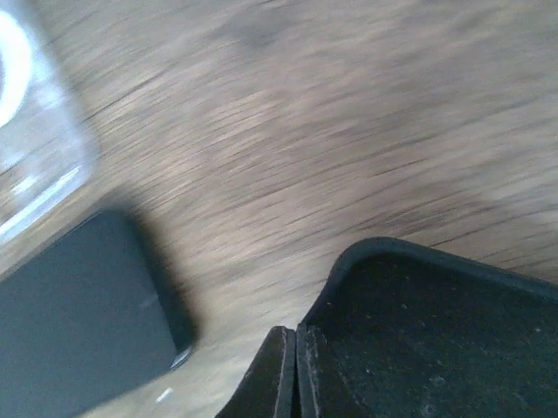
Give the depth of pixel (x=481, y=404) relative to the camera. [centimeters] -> 12 centimeters
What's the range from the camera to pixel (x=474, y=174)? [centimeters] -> 12 centimeters
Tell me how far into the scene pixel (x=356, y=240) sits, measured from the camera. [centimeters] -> 13 centimeters
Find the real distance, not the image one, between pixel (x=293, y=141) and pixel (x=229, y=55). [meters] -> 0.04 meters
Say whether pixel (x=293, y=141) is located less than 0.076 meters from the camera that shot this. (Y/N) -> N
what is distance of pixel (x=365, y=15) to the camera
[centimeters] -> 13 centimeters
